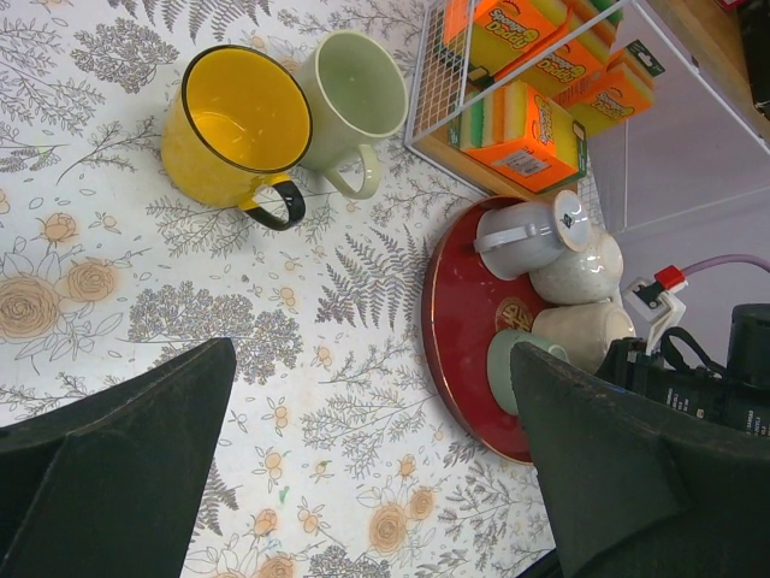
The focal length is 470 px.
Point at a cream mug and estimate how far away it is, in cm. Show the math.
Pixel: (581, 277)
Endpoints: (551, 302), (620, 250)
Span in pixels = sqrt((620 - 551)^2 + (302 - 250)^2) = 86 px
Physical span ≈ 9.5 cm
Distance from the camera = focal length * physical span / span in pixels = 470 * 9.5 / 86 = 51.9 cm
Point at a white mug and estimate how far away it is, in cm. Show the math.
Pixel: (584, 330)
Endpoints: (564, 347), (609, 302)
Span in pixels = sqrt((609 - 564)^2 + (347 - 302)^2) = 64 px
Physical span ≈ 7.0 cm
Distance from the camera = focal length * physical span / span in pixels = 470 * 7.0 / 64 = 51.4 cm
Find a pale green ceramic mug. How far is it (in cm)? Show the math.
Pixel: (351, 81)
Endpoints: (319, 172), (373, 40)
Span in pixels = sqrt((373 - 319)^2 + (172 - 40)^2) = 143 px
Physical span ≈ 11.3 cm
Distance from the camera = focal length * physical span / span in pixels = 470 * 11.3 / 143 = 37.1 cm
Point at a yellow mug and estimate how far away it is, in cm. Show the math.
Pixel: (238, 127)
Endpoints: (221, 206), (273, 61)
Span in pixels = sqrt((273 - 221)^2 + (206 - 61)^2) = 154 px
Physical span ≈ 11.0 cm
Distance from the camera = focal length * physical span / span in pixels = 470 * 11.0 / 154 = 33.6 cm
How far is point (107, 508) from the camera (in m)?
0.08
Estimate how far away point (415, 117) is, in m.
0.51
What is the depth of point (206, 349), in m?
0.13
